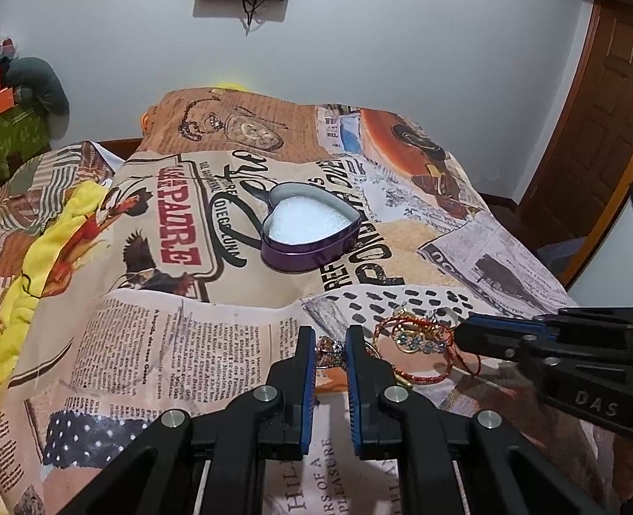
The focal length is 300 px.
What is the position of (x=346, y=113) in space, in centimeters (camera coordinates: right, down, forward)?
(8.0, -40.7, 78.7)

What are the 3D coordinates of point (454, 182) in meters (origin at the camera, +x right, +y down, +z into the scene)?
(0.322, -0.178, 0.643)

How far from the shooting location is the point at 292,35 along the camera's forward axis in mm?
1105

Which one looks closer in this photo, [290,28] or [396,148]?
[396,148]

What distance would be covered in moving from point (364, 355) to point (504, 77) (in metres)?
2.02

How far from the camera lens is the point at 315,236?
0.945 feet

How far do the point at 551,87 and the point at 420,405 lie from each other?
2.39m

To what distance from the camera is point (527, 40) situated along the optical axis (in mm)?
1143

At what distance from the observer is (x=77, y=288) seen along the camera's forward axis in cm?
23.2

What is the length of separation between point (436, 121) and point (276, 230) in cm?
161.4

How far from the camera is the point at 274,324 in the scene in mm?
230

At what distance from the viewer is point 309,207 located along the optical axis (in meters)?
0.32

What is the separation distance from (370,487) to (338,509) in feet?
0.07

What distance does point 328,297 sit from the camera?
0.772ft

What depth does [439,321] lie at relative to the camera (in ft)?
0.74

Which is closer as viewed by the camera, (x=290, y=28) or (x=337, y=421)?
(x=337, y=421)

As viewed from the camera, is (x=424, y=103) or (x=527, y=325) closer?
(x=527, y=325)

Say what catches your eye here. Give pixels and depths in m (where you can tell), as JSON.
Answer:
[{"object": "beaded earring", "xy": [417, 343], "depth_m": 0.201}, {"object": "purple heart-shaped tin", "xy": [309, 232], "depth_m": 0.292}, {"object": "glittery trinket", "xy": [330, 345]}]
